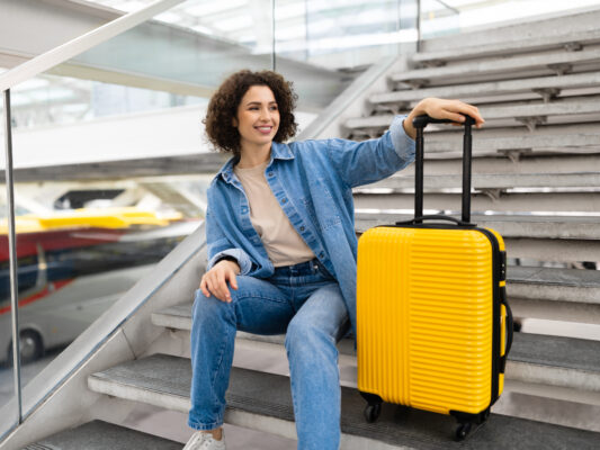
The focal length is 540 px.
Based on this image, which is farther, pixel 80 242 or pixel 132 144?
pixel 80 242

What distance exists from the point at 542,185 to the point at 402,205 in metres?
0.62

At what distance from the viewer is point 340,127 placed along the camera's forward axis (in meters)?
3.06

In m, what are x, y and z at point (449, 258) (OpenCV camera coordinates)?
(0.32, 0.07, 1.16)

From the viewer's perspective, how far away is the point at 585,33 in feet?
9.93

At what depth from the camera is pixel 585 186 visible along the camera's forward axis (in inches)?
83.5

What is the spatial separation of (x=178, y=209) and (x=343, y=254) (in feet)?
8.41

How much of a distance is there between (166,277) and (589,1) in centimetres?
537

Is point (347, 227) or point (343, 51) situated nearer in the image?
point (347, 227)

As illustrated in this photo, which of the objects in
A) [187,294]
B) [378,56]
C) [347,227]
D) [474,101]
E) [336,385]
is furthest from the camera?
[378,56]

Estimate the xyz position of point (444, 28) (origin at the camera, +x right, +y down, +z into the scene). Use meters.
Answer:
(1.27, -1.73, 4.82)

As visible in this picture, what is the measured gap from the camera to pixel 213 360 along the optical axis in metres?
1.39

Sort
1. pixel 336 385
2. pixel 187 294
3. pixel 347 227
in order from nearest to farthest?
1. pixel 336 385
2. pixel 347 227
3. pixel 187 294

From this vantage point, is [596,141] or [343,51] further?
[343,51]

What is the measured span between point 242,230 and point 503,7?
238 inches

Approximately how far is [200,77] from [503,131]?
60.8 inches

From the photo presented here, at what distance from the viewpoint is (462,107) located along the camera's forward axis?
4.04 feet

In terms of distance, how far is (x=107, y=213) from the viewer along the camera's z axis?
6.08 meters

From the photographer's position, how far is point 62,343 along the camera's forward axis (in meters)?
1.94

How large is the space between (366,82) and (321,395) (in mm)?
2517

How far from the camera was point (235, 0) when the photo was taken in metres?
2.97

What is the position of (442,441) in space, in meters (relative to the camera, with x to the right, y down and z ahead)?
(0.33, 0.50, 1.27)

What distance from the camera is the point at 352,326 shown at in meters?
1.48
